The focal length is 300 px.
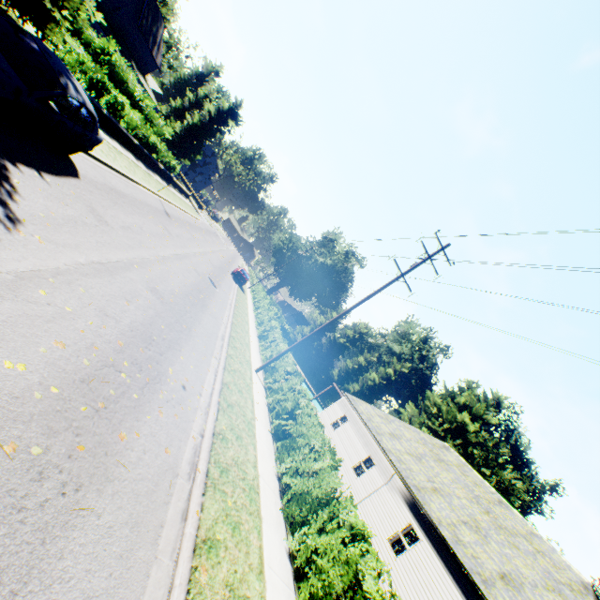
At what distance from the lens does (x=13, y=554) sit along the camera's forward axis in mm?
2498

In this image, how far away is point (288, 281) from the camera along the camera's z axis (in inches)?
2650

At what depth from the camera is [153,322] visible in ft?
25.1

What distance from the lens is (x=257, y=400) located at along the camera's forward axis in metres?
12.0

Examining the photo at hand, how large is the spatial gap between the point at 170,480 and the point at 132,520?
41.9 inches

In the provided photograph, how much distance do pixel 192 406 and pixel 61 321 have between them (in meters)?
3.38

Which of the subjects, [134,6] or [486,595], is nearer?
[486,595]

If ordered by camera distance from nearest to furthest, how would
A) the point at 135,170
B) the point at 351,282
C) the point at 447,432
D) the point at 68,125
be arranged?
1. the point at 68,125
2. the point at 135,170
3. the point at 447,432
4. the point at 351,282

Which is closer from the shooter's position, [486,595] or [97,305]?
[97,305]

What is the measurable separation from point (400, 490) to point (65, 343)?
59.2 feet

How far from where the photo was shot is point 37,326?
13.6 ft

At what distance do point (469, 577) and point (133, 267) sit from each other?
16584 mm

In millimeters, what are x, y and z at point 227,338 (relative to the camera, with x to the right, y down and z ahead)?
(-3281, 1757, 13547)

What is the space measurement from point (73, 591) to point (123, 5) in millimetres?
50529

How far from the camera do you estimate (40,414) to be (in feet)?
11.3

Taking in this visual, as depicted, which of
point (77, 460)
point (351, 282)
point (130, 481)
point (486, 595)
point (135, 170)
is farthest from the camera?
point (351, 282)

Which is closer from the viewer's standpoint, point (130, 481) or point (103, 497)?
point (103, 497)

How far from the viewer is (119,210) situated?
10609 mm

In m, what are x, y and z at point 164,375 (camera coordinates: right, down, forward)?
(-2.98, 1.66, 6.60)

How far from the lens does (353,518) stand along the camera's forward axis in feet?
21.8

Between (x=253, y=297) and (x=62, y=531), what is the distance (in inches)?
1385

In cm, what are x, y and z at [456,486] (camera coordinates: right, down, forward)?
(925, 1103, 1778)

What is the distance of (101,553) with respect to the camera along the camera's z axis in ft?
10.3
